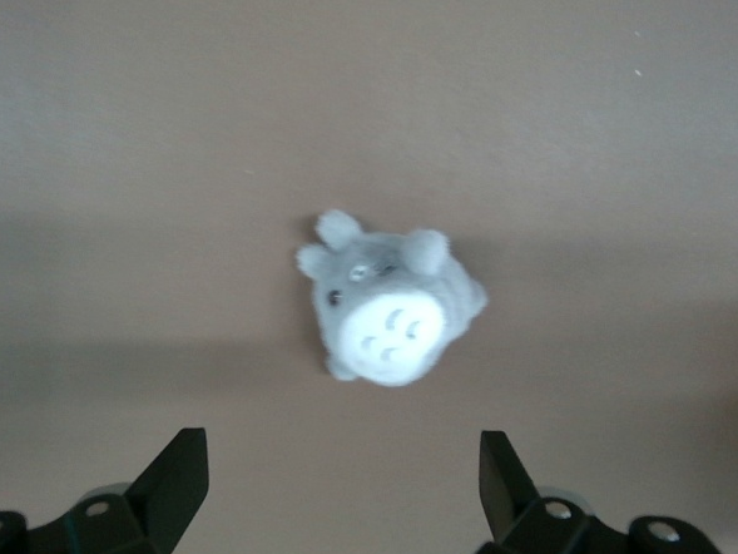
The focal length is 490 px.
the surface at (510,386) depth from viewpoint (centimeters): 35
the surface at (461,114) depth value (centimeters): 30
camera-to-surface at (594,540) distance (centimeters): 10
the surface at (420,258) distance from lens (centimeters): 24
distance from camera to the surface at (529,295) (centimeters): 33
